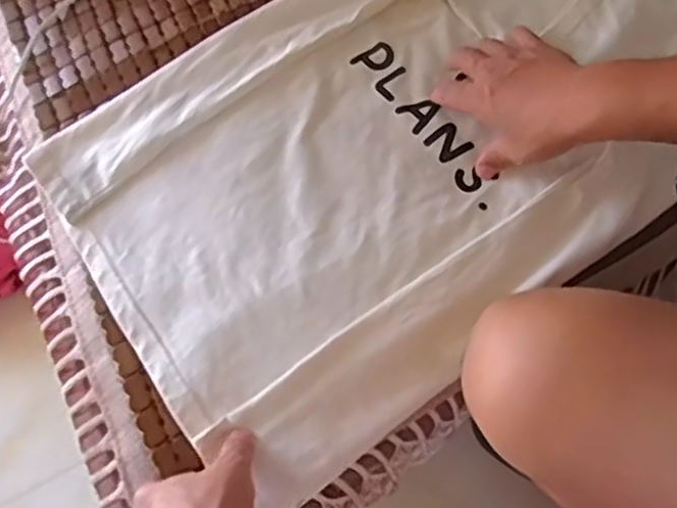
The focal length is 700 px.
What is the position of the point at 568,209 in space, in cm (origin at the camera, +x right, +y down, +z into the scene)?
(19.6, -3.8, 58.1)

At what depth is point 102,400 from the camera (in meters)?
0.610

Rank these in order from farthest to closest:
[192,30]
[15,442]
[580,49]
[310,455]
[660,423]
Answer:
1. [15,442]
2. [192,30]
3. [580,49]
4. [310,455]
5. [660,423]

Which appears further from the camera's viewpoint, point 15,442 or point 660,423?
point 15,442

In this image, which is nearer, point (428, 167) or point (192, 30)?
point (428, 167)

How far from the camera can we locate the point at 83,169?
25.76 inches

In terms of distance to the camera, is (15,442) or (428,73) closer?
(428,73)

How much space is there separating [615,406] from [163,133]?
1.478 ft

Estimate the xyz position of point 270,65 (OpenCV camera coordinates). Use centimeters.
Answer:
(-6.3, -17.8, 66.0)

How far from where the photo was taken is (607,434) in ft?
1.287

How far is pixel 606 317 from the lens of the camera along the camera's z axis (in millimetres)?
413

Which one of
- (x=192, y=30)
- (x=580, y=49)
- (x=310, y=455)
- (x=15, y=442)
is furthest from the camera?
(x=15, y=442)

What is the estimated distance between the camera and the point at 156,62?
2.267 feet

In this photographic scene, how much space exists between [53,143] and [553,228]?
45.2 cm

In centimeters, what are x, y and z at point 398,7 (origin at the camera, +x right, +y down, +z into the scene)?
(5.9, -24.1, 66.0)

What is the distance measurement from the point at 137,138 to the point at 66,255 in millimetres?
117

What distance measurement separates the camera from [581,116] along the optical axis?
48.4cm

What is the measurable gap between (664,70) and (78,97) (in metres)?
0.530

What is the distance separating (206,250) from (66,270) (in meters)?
0.131

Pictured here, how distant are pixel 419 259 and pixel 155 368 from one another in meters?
0.222

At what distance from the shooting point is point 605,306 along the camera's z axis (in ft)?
1.388

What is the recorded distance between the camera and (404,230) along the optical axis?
0.595m

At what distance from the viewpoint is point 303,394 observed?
1.865 feet
